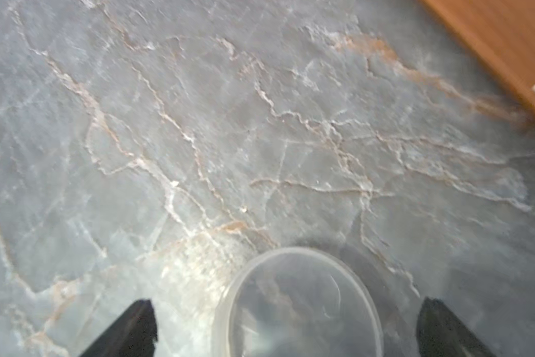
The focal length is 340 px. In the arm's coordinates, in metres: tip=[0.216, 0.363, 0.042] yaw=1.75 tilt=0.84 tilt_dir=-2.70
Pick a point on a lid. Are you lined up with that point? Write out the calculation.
Lid: at (299, 344)
Where the gripper would land if lowered vertically: (306, 310)
Offset right in the picture ≈ -0.003 m
Offset up in the picture ≈ -0.010 m
Picture right, in the arm's axes = (cos(yaw), sin(yaw)) = (cos(1.75), sin(1.75)) = (-0.178, 0.984)
Picture up, in the arm's axes = (-sin(yaw), cos(yaw)) = (-0.984, -0.178)
Move = offset right × picture right + offset up × picture up = -0.003 × (-0.178, 0.984) + (-0.010) × (-0.984, -0.178) = (0.010, -0.001) m
New position = tip + move = (0.216, 0.363) + (0.010, -0.001) = (0.226, 0.362) m
Length of the move = √(0.010² + (-0.001)²) = 0.010 m
Lined up (within 0.02 m)? 0.010 < 0.02, so yes
